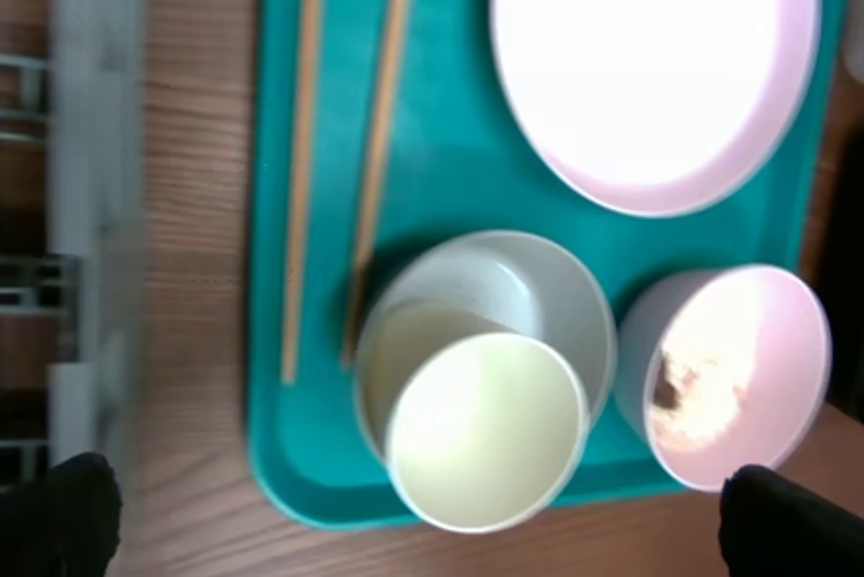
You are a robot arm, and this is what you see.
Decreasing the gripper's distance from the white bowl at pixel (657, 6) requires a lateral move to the right.
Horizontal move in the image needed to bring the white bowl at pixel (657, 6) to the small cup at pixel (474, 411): left.
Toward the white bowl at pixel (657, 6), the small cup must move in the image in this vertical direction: up.
